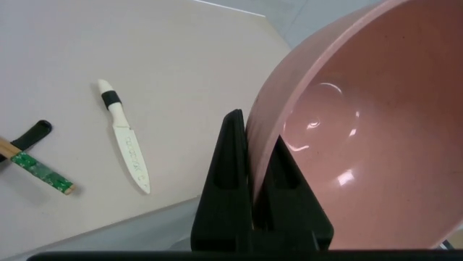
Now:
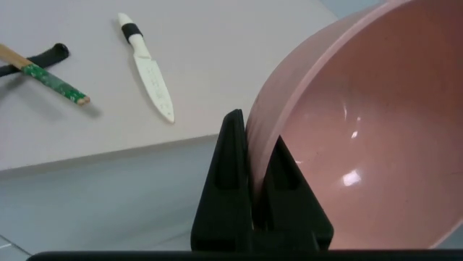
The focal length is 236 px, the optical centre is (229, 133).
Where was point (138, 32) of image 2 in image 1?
[118, 100]
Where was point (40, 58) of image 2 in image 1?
[24, 139]
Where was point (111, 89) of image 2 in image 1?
[92, 164]
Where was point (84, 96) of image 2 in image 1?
[70, 185]
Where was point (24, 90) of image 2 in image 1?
[10, 174]
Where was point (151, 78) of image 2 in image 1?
[129, 150]
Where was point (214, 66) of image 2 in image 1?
[186, 127]
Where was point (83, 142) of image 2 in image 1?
[69, 225]
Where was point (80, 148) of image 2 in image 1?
[67, 231]
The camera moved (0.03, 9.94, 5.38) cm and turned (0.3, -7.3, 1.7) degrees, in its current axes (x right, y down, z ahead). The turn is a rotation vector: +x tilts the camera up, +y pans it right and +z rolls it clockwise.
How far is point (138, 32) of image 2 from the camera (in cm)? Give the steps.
In image 1: (118, 100)
Lens distortion: small
With the camera's turn undone = (118, 100) rotated by (-0.3, 7.3, -1.7) degrees = (152, 106)
Disparity in y = 106 - 32 = 74 px
Pixels from centre = 106 - 133 = -27 px
Depth = (focal length * move down - pixels from centre * move ahead) / disparity = (236 * 9.94 - (-27) * 5.38) / 74 = (2345.84 - (-145.26)) / 74 = 2491.1 / 74 = 33.7 cm
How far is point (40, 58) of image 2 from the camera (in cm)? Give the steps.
In image 1: (24, 139)
Lens distortion: small
With the camera's turn undone = (24, 139) rotated by (-0.3, 7.3, -1.7) degrees = (72, 145)
Disparity in y = 145 - 58 = 87 px
Pixels from centre = 145 - 133 = 12 px
Depth = (focal length * move down - pixels from centre * move ahead) / disparity = (236 * 9.94 - 12 * 5.38) / 87 = (2345.84 - 64.56) / 87 = 2281.28 / 87 = 26.2 cm
